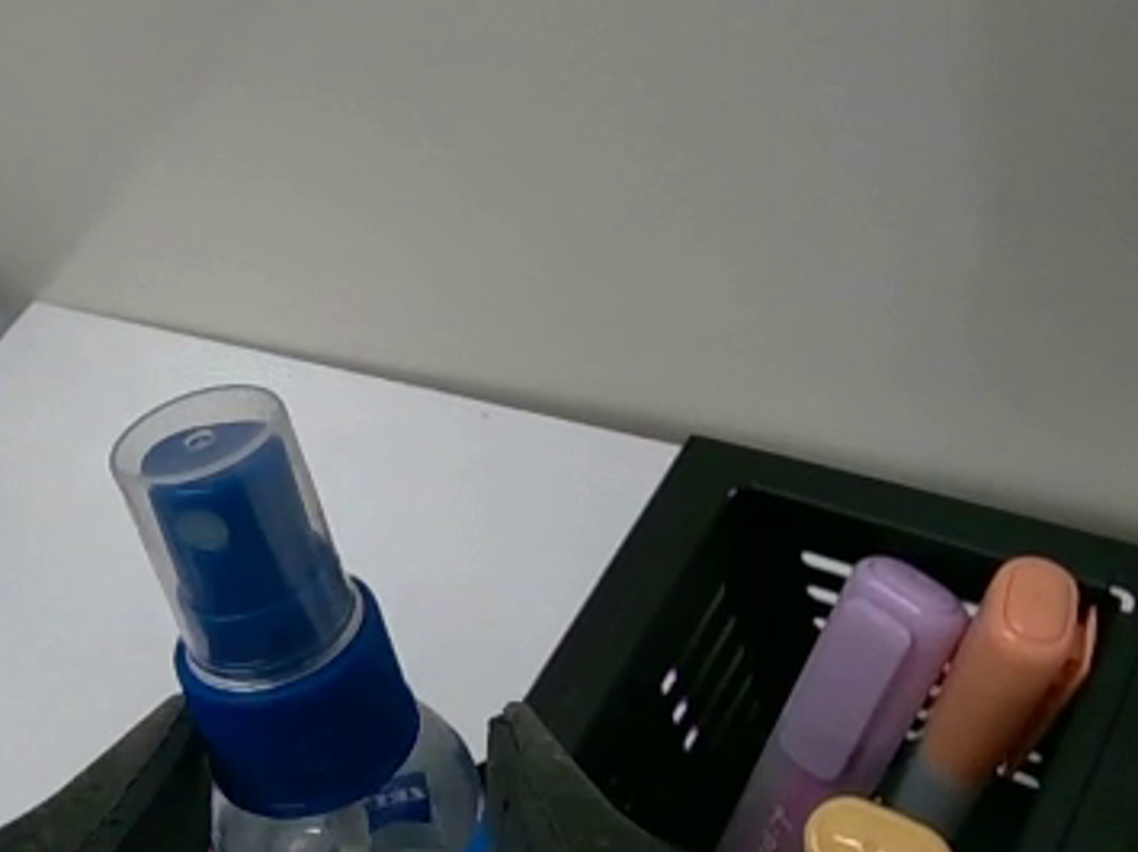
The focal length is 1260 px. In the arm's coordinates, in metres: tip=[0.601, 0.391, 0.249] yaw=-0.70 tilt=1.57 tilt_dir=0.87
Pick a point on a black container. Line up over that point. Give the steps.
Black container: pixel (665, 690)
Where the gripper would land: (347, 732)
Offset right in the picture ~ 0.026 m
Offset up in the picture ~ 0.065 m
Picture right, in the arm's axes = (cos(yaw), sin(yaw)) = (cos(-0.70), sin(-0.70)) = (0.765, -0.644)
Picture up, in the arm's axes = (-sin(yaw), cos(yaw)) = (0.644, 0.765)
Move = offset right * picture right + offset up * picture up = 0.026 * (0.765, -0.644) + 0.065 * (0.644, 0.765) = (0.062, 0.033) m
New position = tip + move = (0.601, 0.391) + (0.062, 0.033) = (0.663, 0.424) m
Distance to move = sqrt(0.062**2 + 0.033**2) = 0.070 m
Lined up before the move (within 0.02 m)? 0.070 >= 0.02, so no
